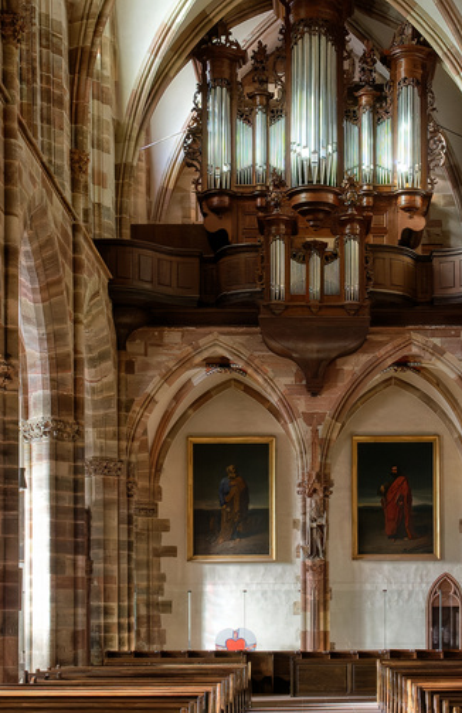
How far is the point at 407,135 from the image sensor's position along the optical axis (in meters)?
29.1

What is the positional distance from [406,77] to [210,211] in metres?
4.61

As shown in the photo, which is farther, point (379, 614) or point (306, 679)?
point (379, 614)

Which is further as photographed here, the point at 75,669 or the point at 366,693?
the point at 366,693

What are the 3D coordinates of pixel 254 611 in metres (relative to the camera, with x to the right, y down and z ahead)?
(0.53, 5.68, 34.50)

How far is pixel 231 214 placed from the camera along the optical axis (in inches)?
1147

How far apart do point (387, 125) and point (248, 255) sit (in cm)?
394

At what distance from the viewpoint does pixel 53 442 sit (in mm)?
22297

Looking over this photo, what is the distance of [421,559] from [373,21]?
12051 millimetres

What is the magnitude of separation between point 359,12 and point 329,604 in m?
12.9

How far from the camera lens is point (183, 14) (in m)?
28.8

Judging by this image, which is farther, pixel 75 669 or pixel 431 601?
pixel 431 601

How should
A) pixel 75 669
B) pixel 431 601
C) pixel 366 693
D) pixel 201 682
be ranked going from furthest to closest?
pixel 431 601 > pixel 366 693 > pixel 75 669 > pixel 201 682

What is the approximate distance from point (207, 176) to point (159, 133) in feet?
17.7

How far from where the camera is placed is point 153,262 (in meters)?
27.8

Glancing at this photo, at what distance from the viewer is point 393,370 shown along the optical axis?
34242 mm

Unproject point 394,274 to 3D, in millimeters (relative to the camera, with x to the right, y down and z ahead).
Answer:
(3072, -1541, 28470)

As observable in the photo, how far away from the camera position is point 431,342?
1136 inches

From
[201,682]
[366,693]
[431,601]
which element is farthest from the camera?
[431,601]

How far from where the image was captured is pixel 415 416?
115 feet

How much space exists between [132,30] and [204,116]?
2162mm

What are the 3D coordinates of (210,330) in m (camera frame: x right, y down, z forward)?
(-0.39, -0.49, 28.93)

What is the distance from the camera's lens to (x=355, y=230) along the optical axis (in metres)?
27.4
